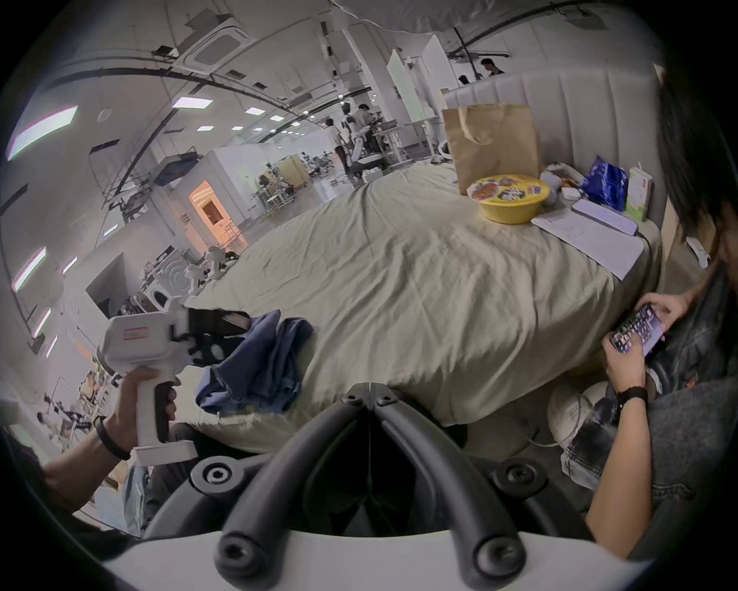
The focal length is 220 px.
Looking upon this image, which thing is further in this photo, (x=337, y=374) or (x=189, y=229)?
(x=189, y=229)

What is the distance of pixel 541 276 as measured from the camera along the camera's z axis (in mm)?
253

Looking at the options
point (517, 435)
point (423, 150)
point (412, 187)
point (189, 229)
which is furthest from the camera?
point (189, 229)

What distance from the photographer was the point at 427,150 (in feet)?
12.733

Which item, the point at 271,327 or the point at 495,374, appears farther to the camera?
the point at 271,327

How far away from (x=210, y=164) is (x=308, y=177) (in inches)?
136.88

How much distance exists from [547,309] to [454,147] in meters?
0.442

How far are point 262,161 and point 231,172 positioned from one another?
127.0 cm

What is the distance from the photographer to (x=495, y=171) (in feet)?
1.406

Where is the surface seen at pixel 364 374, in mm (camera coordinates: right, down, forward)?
(-6, 100, 266)

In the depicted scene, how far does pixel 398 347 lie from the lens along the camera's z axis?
278 mm

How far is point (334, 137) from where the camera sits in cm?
445.7

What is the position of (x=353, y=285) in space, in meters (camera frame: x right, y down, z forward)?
(-0.030, -0.020, 0.423)

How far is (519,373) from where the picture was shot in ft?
0.745

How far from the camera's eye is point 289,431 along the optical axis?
0.915 feet

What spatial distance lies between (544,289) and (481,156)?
0.378 metres

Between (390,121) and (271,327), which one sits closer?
(271,327)

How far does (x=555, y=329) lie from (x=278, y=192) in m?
6.826

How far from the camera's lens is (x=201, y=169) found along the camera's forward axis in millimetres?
5041

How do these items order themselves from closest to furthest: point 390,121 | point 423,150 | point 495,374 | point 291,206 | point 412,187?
point 495,374
point 412,187
point 390,121
point 423,150
point 291,206

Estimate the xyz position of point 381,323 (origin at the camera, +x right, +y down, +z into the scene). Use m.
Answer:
(0.019, 0.041, 0.320)

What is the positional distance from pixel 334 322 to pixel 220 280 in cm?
94.9

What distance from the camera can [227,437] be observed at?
31.2 centimetres
